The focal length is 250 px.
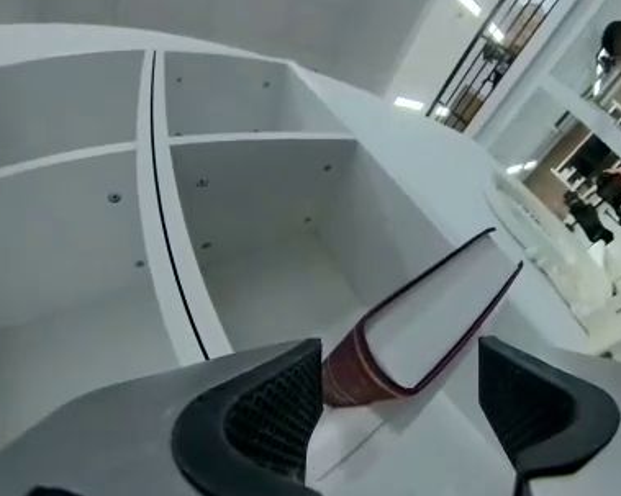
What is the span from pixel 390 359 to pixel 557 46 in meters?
3.901

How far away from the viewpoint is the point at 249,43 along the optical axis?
2.898m

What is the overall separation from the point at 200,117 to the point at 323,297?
18.01 inches

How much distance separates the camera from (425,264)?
0.314 metres

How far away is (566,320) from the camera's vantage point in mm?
578

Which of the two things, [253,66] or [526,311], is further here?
[253,66]

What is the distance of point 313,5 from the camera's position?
8.679ft

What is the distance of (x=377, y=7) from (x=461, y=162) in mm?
3518

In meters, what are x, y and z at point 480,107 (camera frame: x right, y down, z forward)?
(2.248, -1.989, 2.527)

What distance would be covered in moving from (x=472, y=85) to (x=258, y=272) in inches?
164.42

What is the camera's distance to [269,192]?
1.231ft

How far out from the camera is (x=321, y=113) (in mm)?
421

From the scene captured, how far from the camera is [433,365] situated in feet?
0.370

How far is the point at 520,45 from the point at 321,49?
3044 mm

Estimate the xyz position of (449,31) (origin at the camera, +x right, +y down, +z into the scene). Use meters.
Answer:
(2.061, -3.711, 2.794)

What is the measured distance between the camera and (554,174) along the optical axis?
307.7 cm

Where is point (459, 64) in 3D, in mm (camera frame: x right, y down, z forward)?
(2094, -2870, 2703)

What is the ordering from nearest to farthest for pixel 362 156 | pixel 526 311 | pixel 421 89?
pixel 526 311 < pixel 362 156 < pixel 421 89

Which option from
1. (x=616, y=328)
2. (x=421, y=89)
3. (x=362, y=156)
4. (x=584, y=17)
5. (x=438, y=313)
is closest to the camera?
(x=438, y=313)

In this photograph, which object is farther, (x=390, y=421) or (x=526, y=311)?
(x=526, y=311)

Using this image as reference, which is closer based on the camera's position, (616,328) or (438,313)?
(438,313)

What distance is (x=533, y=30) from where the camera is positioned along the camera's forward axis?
63.30 inches

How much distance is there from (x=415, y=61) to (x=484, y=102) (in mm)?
1592
